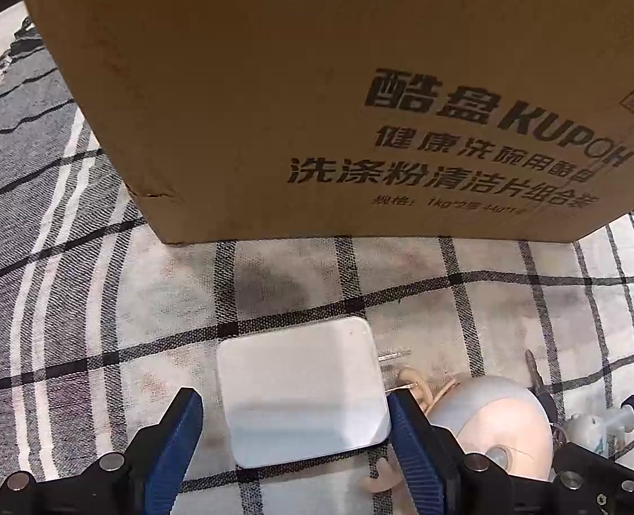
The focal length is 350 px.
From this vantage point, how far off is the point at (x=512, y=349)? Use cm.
approx. 14.5 cm
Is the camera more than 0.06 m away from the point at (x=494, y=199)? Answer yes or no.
yes
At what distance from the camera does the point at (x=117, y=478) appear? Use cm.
approx. 5.8 cm
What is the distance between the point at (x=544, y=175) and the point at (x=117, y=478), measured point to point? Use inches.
approx. 6.2 in
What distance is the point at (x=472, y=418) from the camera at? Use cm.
approx. 10.3 cm
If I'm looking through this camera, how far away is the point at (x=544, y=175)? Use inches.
approx. 4.1 in
